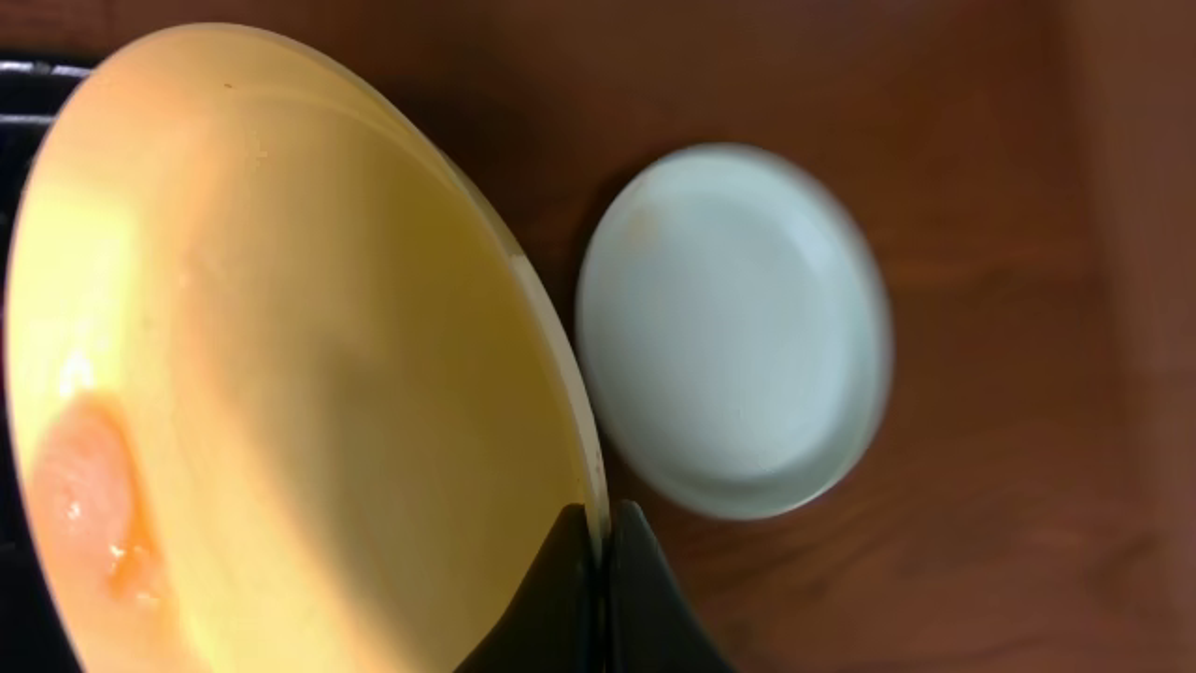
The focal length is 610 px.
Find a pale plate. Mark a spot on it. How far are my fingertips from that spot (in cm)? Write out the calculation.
Where the fingertips would meet: at (591, 556), depth ≈ 9.5 cm
Pale plate: at (735, 328), depth ≈ 32.6 cm
Ahead = object depth - fingertip depth = 32.6 - 9.5 = 23.1 cm
Right of the fingertips ≈ 7.7 cm
Down from the fingertips ≈ -3.8 cm
Straight-line distance = sqrt(ahead^2 + right^2 + down^2) = sqrt(23.1^2 + 7.7^2 + (-3.8)^2) = 24.6 cm
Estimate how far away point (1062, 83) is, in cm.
50.3
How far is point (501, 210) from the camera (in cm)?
28.7
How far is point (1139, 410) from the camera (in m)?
0.468
